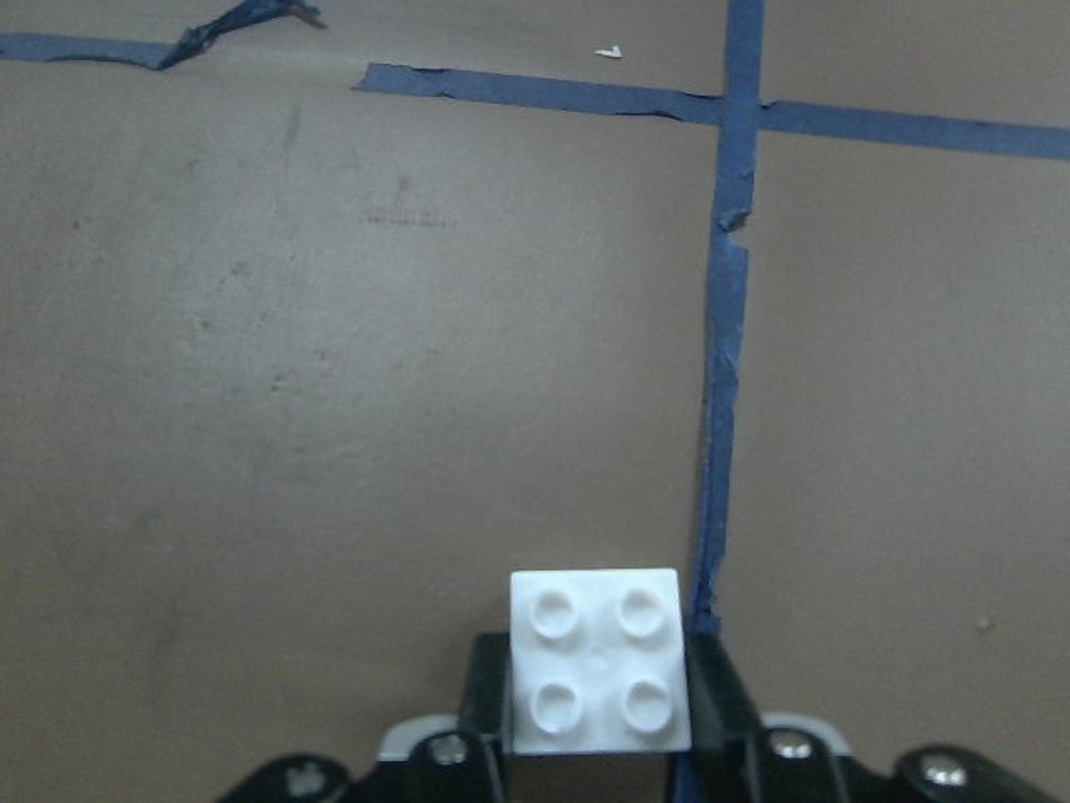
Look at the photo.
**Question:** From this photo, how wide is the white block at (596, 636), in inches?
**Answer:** 1.2 inches

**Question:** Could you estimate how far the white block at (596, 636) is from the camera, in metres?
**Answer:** 0.145 metres

